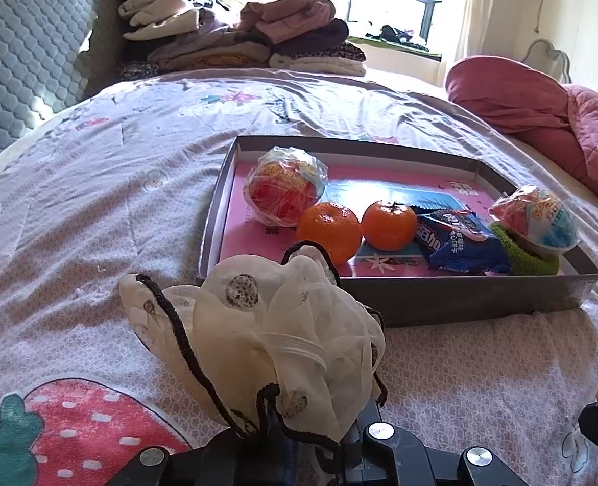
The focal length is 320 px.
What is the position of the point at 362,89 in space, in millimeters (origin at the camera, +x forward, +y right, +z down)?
(759, 159, -413)

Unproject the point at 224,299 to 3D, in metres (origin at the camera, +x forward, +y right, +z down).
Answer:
(0.074, -0.018, 0.013)

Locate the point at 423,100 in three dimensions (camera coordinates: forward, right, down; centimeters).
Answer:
(75.0, 32.5, -39.8)

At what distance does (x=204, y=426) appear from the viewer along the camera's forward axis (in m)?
0.109

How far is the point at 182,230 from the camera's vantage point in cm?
22.1

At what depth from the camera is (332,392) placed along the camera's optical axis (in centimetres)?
7.4

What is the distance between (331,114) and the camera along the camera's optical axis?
0.516 metres

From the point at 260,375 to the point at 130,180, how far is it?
27.1 centimetres

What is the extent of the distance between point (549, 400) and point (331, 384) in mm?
148

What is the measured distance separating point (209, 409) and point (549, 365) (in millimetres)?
192

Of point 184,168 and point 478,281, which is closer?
point 478,281

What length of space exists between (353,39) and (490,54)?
1422 mm

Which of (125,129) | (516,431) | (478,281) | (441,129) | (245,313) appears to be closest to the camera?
(245,313)

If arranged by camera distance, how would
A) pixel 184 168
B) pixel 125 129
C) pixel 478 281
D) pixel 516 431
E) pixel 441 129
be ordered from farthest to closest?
1. pixel 441 129
2. pixel 125 129
3. pixel 184 168
4. pixel 478 281
5. pixel 516 431

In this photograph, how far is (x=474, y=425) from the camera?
0.366ft

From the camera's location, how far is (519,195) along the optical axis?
20.5 cm

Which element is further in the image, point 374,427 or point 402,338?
point 402,338

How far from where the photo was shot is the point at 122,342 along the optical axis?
142 millimetres

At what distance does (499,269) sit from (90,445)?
0.259 metres

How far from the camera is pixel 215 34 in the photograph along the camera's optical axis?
1.028 m

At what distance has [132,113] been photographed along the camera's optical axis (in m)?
0.479

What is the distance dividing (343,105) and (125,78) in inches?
37.38

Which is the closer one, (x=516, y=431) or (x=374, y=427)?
(x=374, y=427)
